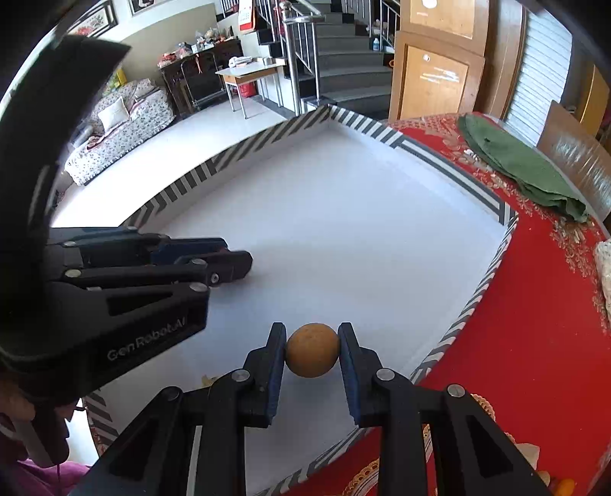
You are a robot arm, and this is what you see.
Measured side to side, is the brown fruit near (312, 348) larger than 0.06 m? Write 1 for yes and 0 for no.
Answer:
0
